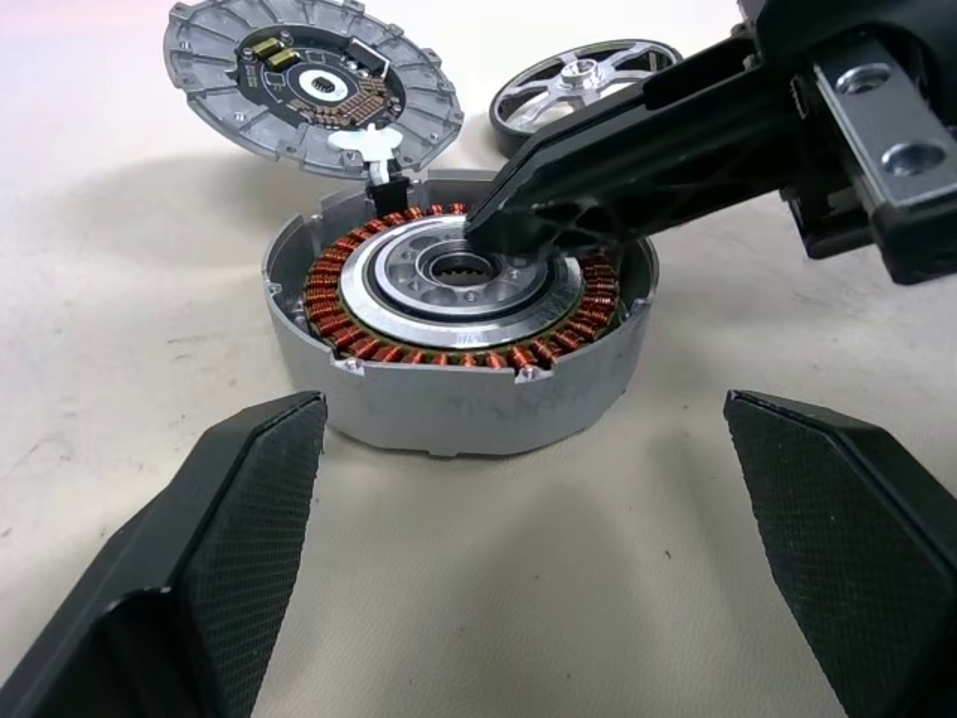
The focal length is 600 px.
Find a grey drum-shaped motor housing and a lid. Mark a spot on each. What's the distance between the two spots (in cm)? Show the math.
Grey drum-shaped motor housing: at (420, 407), depth ≈ 11.1 cm
Lid: at (320, 86), depth ≈ 18.2 cm
Offset in the image plane ≈ 10.0 cm
Depth offset = 18.2 - 11.1 = 7.1 cm
Total distance = √(offset in the image plane² + depth offset²) = √(10.0² + 7.1²) = 12.3 cm
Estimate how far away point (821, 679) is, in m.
0.089
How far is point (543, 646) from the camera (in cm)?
9.7
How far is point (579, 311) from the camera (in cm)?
13.0
